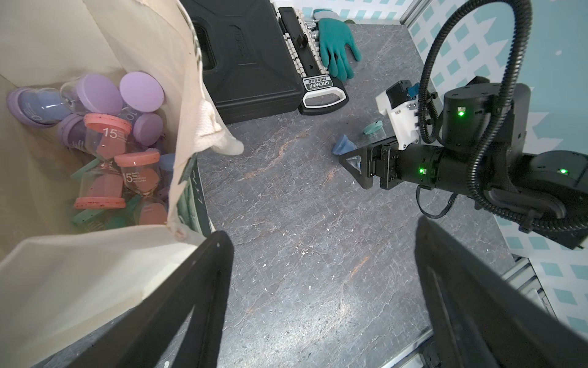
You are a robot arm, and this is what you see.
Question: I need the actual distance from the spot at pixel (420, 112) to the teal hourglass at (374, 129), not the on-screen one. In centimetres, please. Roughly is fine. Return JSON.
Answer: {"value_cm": 24}

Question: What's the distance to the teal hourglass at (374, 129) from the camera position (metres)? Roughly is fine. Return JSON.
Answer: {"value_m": 0.49}

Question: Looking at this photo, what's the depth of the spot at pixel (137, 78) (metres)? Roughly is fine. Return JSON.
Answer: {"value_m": 0.22}

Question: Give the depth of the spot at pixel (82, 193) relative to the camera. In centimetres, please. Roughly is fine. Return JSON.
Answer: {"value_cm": 22}

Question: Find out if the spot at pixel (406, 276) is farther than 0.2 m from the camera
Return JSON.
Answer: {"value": true}

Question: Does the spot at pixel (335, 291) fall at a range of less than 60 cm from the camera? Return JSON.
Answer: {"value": true}

